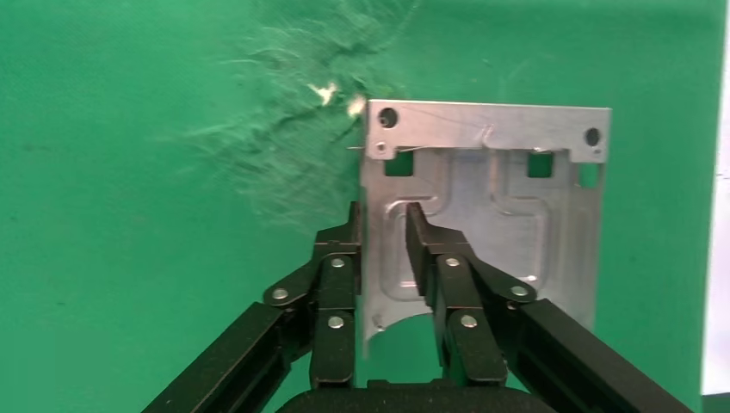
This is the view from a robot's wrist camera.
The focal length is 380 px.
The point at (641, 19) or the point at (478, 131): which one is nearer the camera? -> the point at (478, 131)
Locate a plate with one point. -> (509, 224)
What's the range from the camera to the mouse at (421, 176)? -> not in view
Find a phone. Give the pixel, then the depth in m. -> not in view
